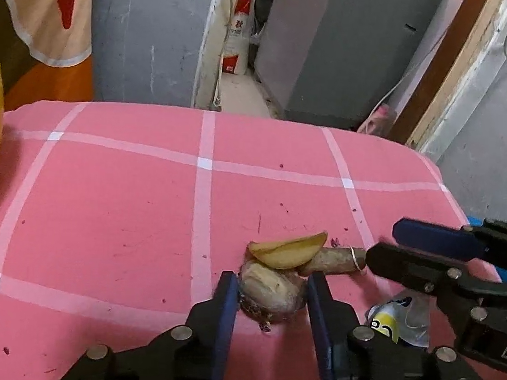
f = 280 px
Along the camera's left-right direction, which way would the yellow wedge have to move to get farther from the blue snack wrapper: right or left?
left

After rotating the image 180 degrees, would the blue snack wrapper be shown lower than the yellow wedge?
no

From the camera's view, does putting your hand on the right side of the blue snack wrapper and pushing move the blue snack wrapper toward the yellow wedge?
yes

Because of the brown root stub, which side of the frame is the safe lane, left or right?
left

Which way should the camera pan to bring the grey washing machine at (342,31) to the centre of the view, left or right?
right

